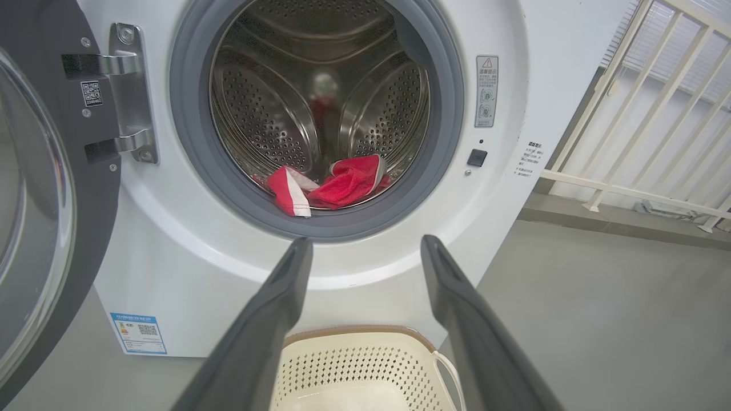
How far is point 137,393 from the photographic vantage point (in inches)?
16.93

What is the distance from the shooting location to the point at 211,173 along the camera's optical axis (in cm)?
33.5

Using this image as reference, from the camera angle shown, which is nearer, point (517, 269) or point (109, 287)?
point (109, 287)

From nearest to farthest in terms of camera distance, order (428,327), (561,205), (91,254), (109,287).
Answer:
(91,254)
(109,287)
(428,327)
(561,205)

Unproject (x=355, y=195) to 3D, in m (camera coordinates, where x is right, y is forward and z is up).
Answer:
(-0.014, 0.447, 0.004)

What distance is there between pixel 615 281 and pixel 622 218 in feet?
1.568

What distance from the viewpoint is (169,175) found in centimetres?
33.0

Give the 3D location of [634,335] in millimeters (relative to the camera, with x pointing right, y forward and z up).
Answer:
(807, 785, -411)

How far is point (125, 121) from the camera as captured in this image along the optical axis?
0.924ft

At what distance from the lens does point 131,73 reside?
0.265m

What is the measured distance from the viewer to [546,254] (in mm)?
1071

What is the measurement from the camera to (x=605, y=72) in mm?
1027

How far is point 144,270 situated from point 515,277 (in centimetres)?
98.3

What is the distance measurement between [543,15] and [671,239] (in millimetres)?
1706

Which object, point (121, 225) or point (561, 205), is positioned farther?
point (561, 205)

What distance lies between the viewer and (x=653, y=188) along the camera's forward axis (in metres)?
1.316

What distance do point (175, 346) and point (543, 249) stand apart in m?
1.228

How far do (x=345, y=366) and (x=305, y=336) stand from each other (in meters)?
0.119

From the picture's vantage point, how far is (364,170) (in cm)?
46.2

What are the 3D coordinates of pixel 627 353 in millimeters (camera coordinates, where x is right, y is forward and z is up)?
(724, 722, -425)

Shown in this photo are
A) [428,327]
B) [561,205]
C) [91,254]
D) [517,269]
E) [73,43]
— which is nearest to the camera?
[73,43]

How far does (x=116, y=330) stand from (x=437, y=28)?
0.626 meters

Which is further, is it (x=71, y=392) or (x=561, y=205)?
(x=561, y=205)
